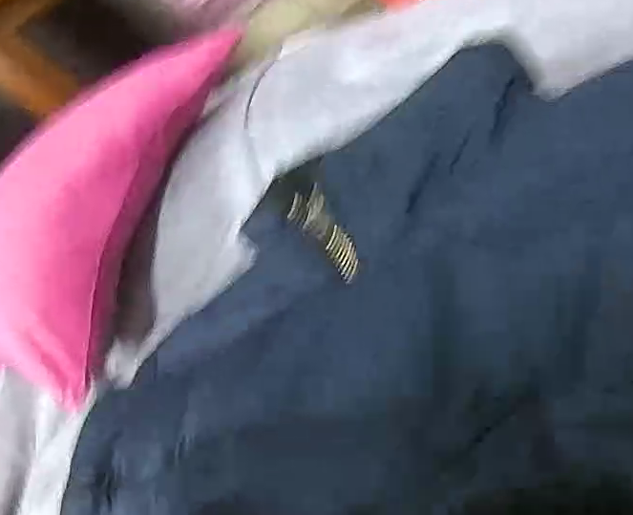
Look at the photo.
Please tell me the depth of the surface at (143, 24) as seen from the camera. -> Looks like 0.962 meters.
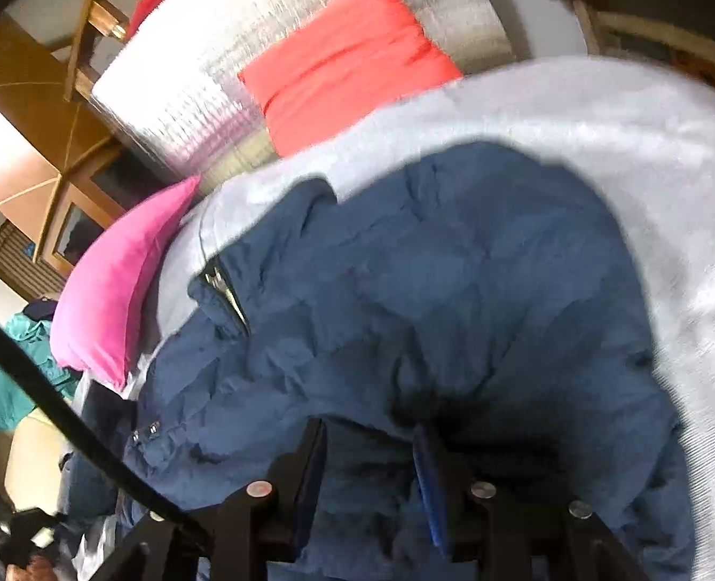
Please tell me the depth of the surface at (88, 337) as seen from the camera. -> Looks like 0.406 meters.
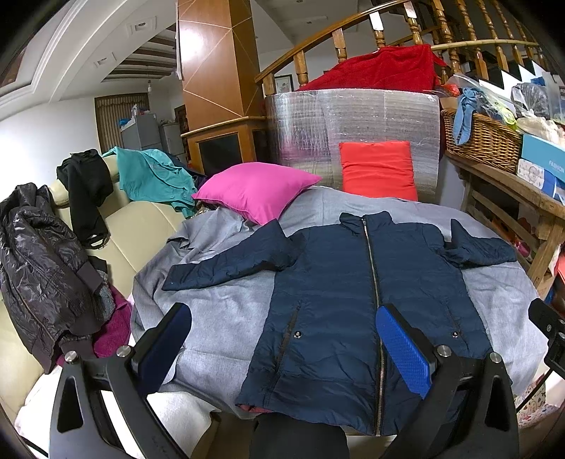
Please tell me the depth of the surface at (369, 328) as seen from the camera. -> Looks like 0.357 meters.
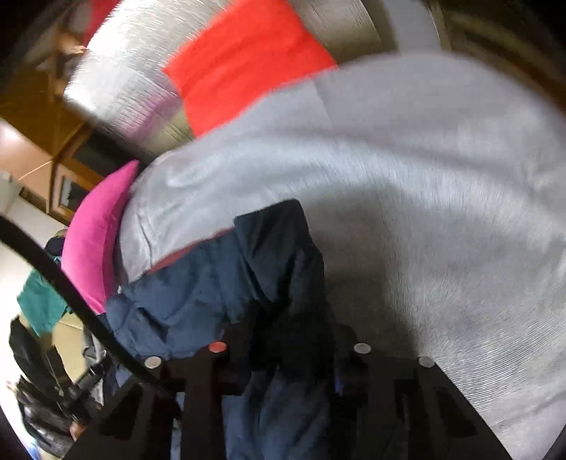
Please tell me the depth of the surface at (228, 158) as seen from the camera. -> Looks like 0.309 meters.
